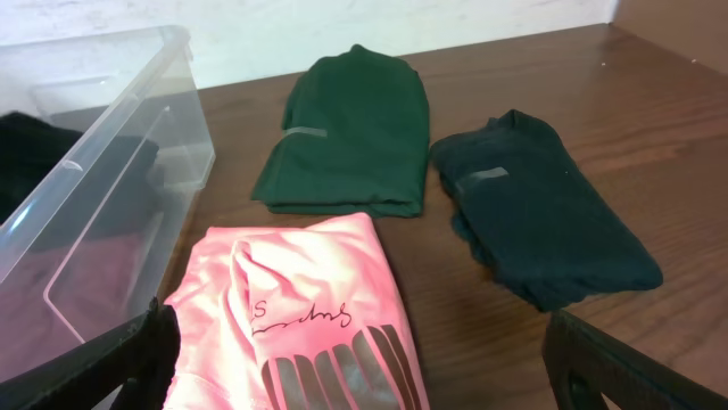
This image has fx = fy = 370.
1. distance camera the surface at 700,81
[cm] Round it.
44 centimeters
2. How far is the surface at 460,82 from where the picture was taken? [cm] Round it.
50 centimeters
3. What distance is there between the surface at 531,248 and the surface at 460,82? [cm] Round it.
33 centimeters
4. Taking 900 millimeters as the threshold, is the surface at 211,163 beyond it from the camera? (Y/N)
N
